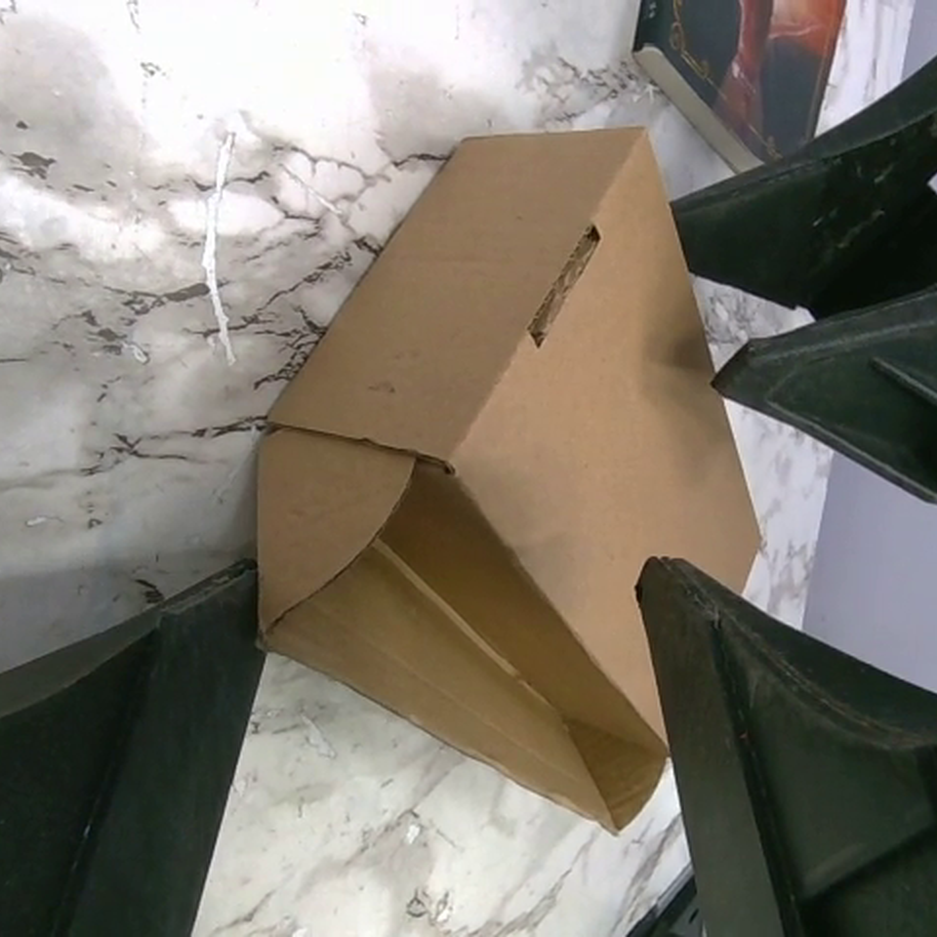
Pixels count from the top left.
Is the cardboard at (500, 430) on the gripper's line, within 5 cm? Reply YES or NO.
YES

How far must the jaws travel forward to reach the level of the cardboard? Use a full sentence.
Counting only the direction the gripper points, the cardboard is ahead of the jaw tips by 1.5 cm.

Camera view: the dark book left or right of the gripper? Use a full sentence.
In this image, the dark book sits on the gripper's right.

